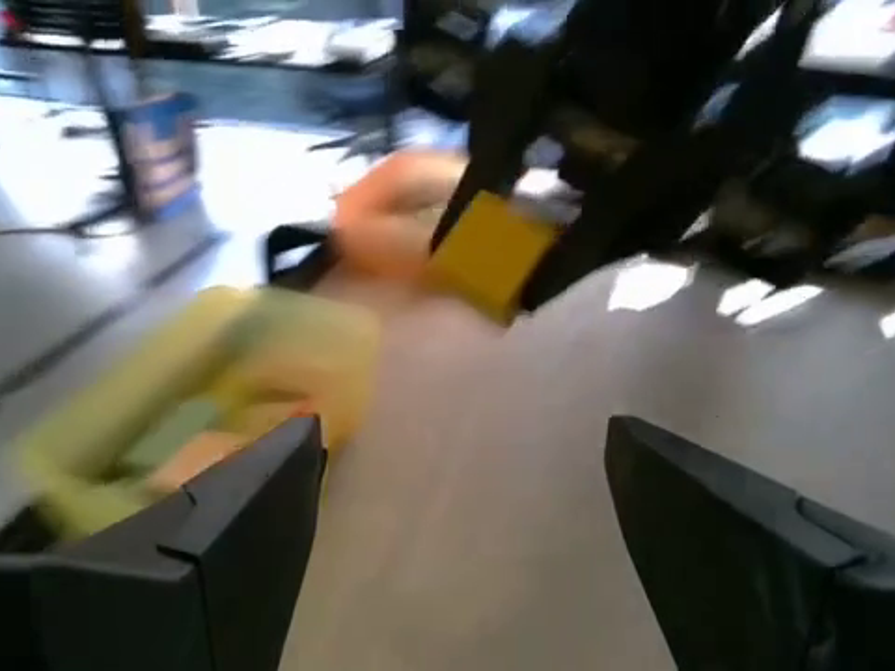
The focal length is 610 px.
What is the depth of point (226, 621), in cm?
6.6
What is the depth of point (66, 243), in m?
2.513
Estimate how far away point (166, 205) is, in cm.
275.0
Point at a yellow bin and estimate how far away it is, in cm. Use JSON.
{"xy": [258, 343], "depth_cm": 43.8}
